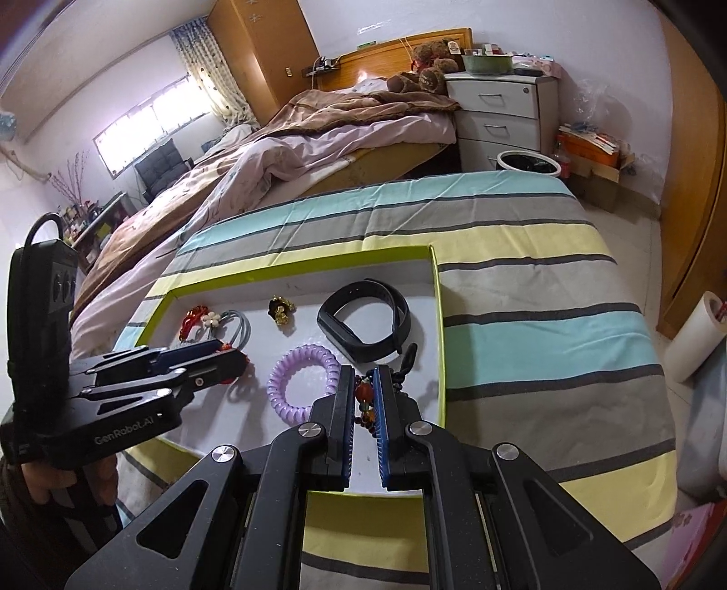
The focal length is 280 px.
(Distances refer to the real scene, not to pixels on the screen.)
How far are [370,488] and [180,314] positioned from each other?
0.890ft

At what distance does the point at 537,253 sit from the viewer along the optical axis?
0.616ft

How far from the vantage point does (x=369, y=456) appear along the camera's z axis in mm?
133

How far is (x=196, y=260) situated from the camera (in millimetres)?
363

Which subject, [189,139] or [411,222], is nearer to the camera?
[411,222]

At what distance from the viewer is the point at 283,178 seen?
775mm

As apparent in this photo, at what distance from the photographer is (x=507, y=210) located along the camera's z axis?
232mm

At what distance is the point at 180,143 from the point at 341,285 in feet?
9.742

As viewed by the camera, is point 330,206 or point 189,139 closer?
point 330,206

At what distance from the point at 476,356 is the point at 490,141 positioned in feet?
3.774

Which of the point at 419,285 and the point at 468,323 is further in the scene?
the point at 419,285

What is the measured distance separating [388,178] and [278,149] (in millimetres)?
428

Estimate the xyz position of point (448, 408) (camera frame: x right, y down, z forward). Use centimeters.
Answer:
(4.7, 5.6, 13.8)

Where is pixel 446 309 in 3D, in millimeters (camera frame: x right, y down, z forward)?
(58, 3, 183)

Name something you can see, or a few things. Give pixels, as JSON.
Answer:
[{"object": "beaded bracelet", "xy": [364, 395]}]

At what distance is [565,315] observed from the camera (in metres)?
0.148

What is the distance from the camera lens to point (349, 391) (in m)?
0.099

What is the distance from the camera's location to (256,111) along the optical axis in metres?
2.102
